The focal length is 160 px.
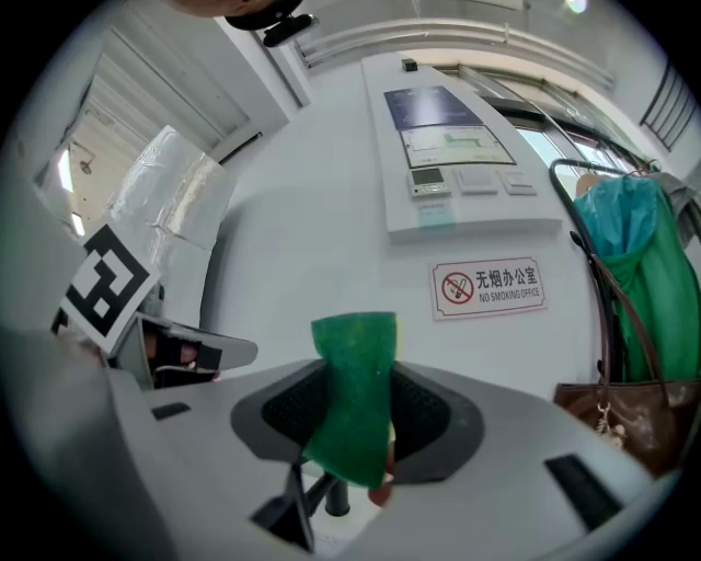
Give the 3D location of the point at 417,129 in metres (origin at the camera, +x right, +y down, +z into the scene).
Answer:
(0.197, -0.468, 0.397)

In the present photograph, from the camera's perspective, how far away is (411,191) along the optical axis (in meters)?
0.33

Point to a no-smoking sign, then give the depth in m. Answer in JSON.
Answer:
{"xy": [487, 287], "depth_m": 0.277}

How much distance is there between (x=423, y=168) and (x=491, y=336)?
39.4 cm

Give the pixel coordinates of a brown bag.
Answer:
[619,422]

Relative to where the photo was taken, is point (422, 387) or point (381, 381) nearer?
point (422, 387)

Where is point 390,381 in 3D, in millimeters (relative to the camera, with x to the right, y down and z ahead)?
(23, 67, 96)

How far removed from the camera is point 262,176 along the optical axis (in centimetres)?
64.1

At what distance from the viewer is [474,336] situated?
261 mm

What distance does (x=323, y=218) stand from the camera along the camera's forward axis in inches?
17.50

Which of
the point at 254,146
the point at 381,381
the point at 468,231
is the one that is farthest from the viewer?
the point at 254,146

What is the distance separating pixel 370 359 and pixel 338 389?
1.16 inches

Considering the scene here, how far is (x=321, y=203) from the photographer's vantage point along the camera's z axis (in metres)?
0.47

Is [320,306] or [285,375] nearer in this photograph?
[285,375]

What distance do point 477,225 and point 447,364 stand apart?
0.28 m

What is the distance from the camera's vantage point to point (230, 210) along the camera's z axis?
639mm

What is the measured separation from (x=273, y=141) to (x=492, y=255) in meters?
1.20

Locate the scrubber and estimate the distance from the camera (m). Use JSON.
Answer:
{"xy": [353, 384], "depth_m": 0.093}

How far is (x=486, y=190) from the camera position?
277 mm

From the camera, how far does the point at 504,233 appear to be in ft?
0.95

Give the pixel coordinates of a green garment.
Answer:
(635, 274)
